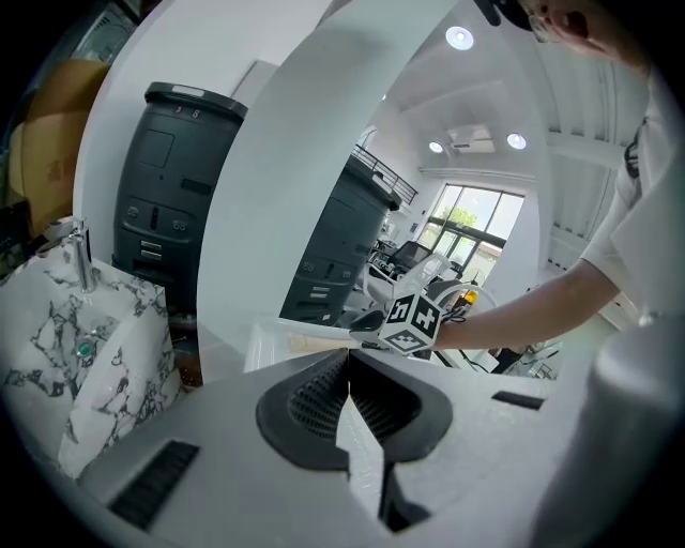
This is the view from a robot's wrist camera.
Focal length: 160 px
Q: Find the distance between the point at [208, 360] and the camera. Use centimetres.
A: 39.1 centimetres
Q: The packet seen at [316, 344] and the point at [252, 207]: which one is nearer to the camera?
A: the point at [252, 207]
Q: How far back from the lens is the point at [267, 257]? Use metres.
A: 0.327 metres
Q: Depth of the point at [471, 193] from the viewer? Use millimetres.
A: 4638 millimetres
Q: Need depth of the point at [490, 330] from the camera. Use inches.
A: 8.2 inches
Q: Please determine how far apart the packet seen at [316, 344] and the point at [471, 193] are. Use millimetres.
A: 7017 millimetres
